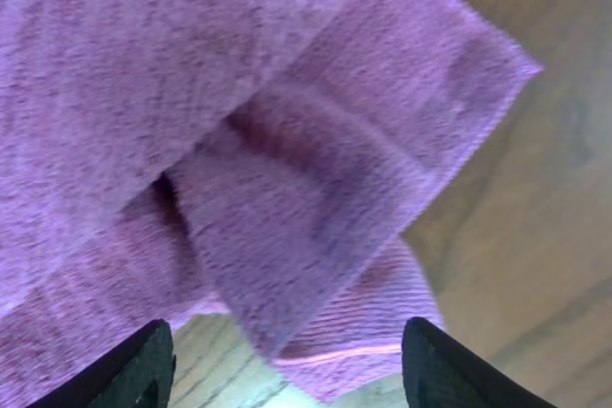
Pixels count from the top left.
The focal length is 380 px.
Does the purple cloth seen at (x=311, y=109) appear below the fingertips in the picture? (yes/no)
no
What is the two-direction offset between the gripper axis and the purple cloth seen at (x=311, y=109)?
right 1.0 cm; up 4.7 cm
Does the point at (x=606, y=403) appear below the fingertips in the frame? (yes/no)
yes
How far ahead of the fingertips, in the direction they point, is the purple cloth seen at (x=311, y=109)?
approx. 6.7 cm
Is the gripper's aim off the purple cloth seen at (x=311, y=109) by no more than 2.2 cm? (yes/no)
no
